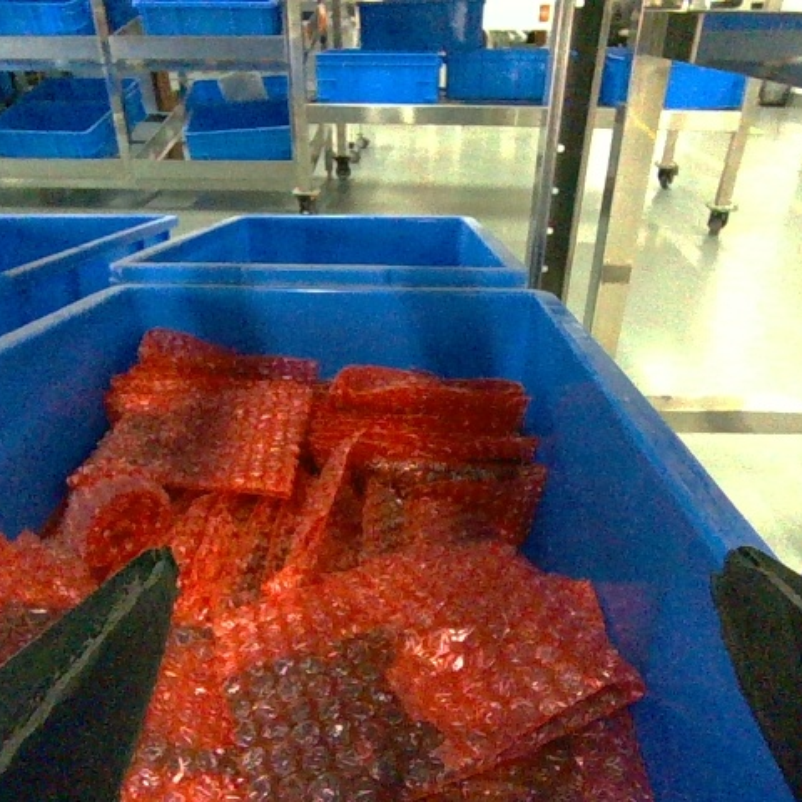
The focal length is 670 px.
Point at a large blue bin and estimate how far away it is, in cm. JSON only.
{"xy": [256, 249], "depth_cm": 97.2}
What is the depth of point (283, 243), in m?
0.980
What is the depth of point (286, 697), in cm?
24.3
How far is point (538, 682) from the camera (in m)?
0.232
